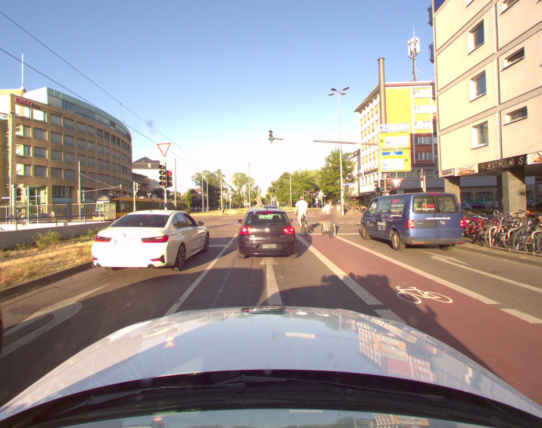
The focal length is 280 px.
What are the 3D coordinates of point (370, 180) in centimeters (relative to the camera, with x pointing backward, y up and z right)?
(-5739, 694, 2023)

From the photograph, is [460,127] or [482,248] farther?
[460,127]

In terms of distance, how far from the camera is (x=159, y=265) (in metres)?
5.76

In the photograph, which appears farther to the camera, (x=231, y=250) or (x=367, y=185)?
(x=367, y=185)

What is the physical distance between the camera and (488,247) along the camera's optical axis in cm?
925

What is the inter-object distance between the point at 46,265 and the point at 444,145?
22.2 meters

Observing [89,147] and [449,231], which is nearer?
[449,231]

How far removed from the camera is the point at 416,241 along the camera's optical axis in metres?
8.73

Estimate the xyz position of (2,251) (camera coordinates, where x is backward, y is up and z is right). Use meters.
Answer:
(-8.86, -1.22, -8.88)

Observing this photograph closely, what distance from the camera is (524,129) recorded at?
43.9ft

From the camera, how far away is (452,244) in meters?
9.39

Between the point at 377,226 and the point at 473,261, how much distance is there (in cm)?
368

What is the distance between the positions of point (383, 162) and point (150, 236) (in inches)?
686

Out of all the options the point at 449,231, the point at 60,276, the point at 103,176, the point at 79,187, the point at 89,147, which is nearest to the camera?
the point at 449,231

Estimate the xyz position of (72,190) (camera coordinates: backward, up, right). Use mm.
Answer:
(-56291, 4915, -41845)

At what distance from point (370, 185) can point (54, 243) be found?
54852 mm

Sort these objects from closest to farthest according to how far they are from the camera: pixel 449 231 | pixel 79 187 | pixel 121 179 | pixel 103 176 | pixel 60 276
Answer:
pixel 449 231 < pixel 60 276 < pixel 79 187 < pixel 103 176 < pixel 121 179

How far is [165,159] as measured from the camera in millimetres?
13758

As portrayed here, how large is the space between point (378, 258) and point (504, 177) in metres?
11.7

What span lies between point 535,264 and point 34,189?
71766 mm

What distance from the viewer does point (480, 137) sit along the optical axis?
639 inches

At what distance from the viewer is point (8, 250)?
31.4 ft

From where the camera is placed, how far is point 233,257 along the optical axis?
8160mm
